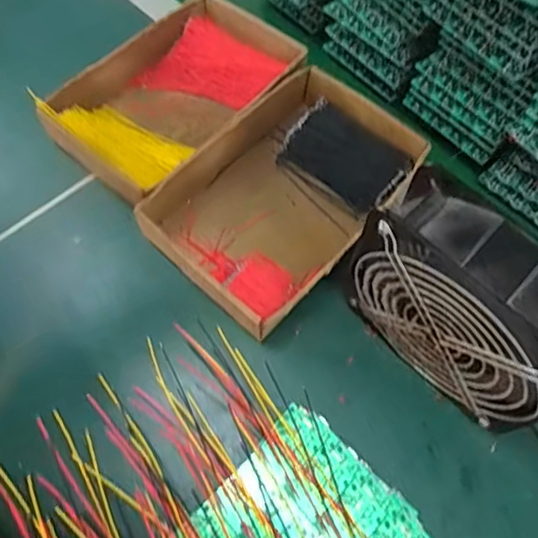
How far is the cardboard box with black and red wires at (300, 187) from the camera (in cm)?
45.4
